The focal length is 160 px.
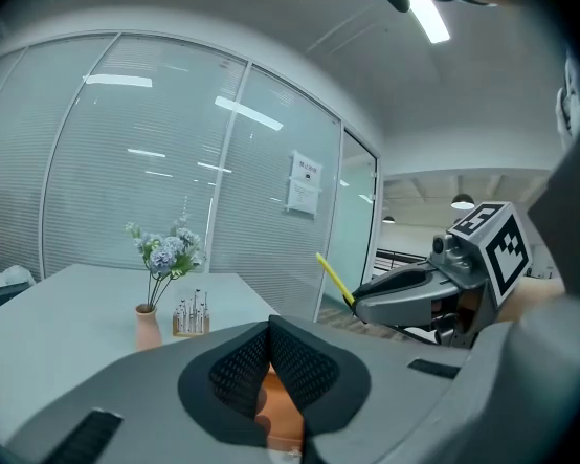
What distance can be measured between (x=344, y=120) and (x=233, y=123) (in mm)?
1338

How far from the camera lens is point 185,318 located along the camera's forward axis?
342mm

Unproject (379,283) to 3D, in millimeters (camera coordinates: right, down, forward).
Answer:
(111, 62, 178)

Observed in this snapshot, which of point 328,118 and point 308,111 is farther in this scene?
point 328,118

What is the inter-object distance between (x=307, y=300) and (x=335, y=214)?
896 mm

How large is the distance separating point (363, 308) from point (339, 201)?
5.324ft

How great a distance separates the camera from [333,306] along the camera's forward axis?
214.0 cm

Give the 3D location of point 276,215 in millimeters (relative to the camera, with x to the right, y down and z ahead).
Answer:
(-98, -127, 1185)

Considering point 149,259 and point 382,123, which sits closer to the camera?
point 149,259

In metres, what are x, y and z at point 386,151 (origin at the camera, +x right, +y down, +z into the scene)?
(1.574, -1.296, 2.239)

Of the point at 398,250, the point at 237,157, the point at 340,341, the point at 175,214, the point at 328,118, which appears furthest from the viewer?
the point at 398,250

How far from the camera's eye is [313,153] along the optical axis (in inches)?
53.86

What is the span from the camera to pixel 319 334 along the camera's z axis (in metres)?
0.073

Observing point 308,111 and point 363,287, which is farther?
point 308,111

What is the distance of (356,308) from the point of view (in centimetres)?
15.0

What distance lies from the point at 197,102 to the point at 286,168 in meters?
0.789

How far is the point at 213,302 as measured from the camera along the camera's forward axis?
557 mm

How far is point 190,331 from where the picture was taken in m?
0.339

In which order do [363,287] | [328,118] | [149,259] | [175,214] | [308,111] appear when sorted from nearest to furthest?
[363,287]
[149,259]
[175,214]
[308,111]
[328,118]

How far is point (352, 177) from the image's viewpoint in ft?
6.208

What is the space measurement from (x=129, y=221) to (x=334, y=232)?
164.4 centimetres

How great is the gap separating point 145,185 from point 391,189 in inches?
198.36

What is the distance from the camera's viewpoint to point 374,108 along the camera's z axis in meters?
2.078
